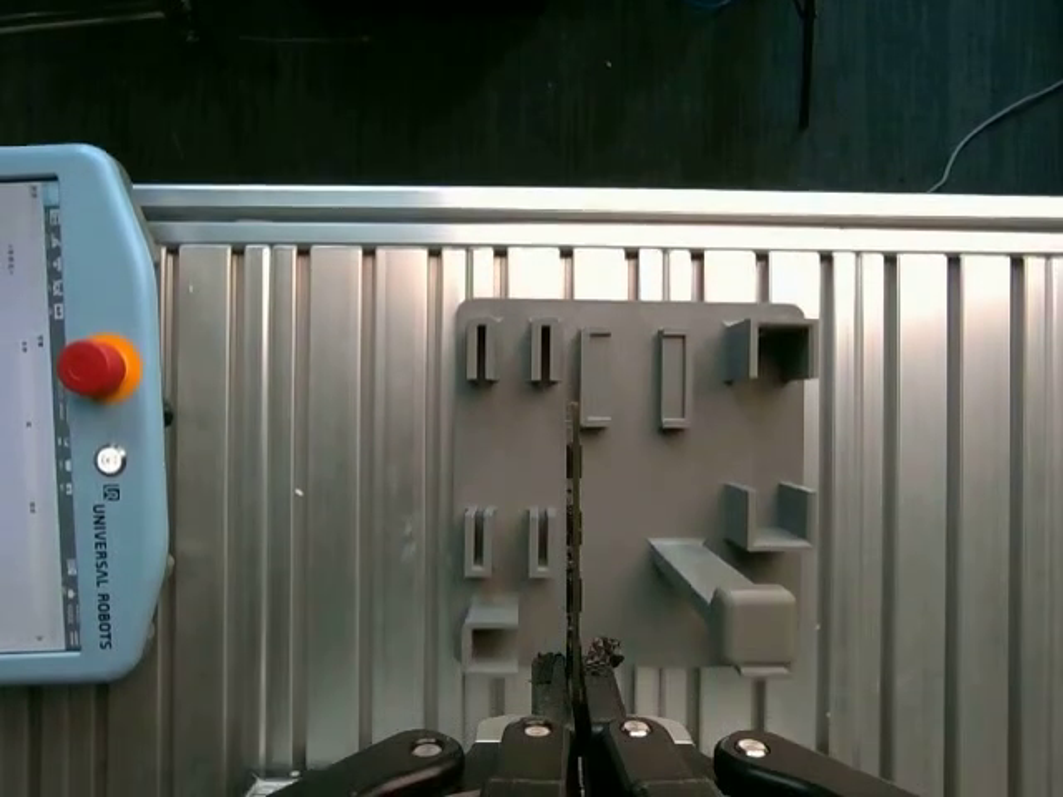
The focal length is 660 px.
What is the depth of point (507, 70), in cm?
119.3
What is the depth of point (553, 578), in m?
0.39
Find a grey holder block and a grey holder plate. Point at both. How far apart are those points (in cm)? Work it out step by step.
Grey holder block: at (788, 532), depth: about 37.4 cm
Grey holder plate: at (688, 389), depth: about 37.8 cm
Difference across the image: about 9.9 cm
Depth difference = 37.8 - 37.4 = 0.4 cm
Distance = sqrt(difference across the image^2 + depth difference^2) = sqrt(9.9^2 + 0.4^2) = 9.9 cm
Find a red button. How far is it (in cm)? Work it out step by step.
Location: (90, 366)
Opposite edges: (91, 341), (91, 396)
Apparent size = 396 - 341 = 55 px
Real size: about 2.8 cm
Distance from the camera = focal length * real size / apparent size = 660 * 2.8 / 55 = 33.6 cm
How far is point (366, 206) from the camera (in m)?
0.39
